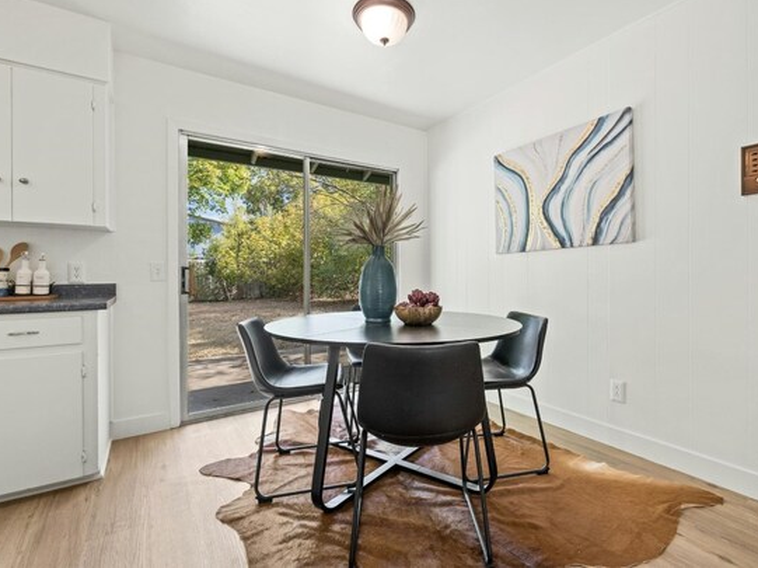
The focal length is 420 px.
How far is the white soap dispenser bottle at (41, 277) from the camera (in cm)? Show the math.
Endpoints: (42, 254), (41, 295)
Actual size ≈ 22.7 cm
Size in pixels = √((42 − 41)² + (295 − 254)²) = 41 px
Distance from the camera = focal length × actual size ÷ size in pixels = 420 × 22.7 ÷ 41 = 232.5 cm
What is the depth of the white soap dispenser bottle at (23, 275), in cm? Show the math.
Endpoints: (26, 251), (23, 295)
Actual size ≈ 24.0 cm
Size in pixels = √((26 − 23)² + (295 − 251)²) = 44 px
Distance from the camera = focal length × actual size ÷ size in pixels = 420 × 24.0 ÷ 44 = 229.1 cm
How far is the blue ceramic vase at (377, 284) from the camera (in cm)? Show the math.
Endpoints: (378, 245), (377, 323)
Actual size ≈ 39.4 cm
Size in pixels = √((378 − 377)² + (323 − 245)²) = 78 px
Distance from the camera = focal length × actual size ÷ size in pixels = 420 × 39.4 ÷ 78 = 212.2 cm
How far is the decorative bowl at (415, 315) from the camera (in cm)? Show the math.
Endpoints: (393, 313), (440, 314)
Actual size ≈ 22.2 cm
Size in pixels = √((440 − 393)² + (314 − 313)²) = 47 px
Distance from the camera = focal length × actual size ÷ size in pixels = 420 × 22.2 ÷ 47 = 198.4 cm
